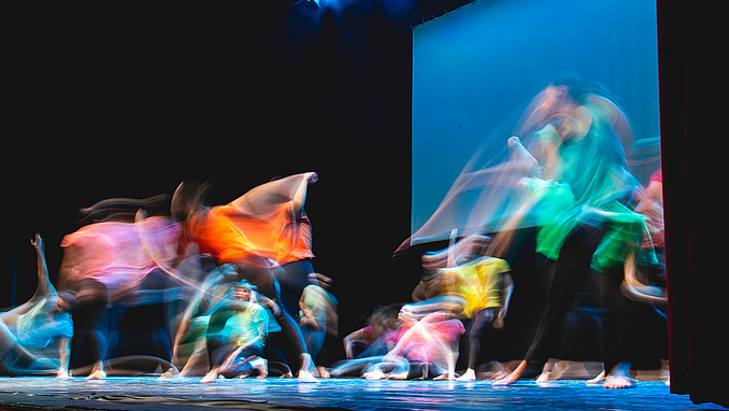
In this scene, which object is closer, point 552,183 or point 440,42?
point 552,183

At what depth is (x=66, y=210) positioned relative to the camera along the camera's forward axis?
7.44 meters

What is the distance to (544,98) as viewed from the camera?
447cm

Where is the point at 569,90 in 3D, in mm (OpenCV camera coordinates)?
(1272, -711, 4292)

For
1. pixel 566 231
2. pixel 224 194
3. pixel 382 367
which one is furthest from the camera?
pixel 224 194

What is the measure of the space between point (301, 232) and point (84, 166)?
3.42 metres

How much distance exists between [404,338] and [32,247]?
14.7 ft

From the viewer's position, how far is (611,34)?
4.21 metres

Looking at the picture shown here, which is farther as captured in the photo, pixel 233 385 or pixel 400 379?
pixel 400 379

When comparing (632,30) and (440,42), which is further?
(440,42)

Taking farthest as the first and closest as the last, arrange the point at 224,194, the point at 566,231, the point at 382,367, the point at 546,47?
the point at 224,194, the point at 382,367, the point at 546,47, the point at 566,231

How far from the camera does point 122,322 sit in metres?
6.78

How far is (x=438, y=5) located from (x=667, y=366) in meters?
3.09

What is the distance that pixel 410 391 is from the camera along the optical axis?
120 inches

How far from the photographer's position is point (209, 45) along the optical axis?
701cm

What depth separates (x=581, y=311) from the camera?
4.25 meters

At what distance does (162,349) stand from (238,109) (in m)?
2.50

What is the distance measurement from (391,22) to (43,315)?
160 inches

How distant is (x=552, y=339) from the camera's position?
402 centimetres

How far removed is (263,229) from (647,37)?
9.77 ft

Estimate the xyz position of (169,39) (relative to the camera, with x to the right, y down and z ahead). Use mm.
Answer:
(-1981, -1686, 7013)

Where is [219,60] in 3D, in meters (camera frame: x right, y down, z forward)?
(-1.47, -1.47, 7.00)

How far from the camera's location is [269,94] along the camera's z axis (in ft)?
21.9
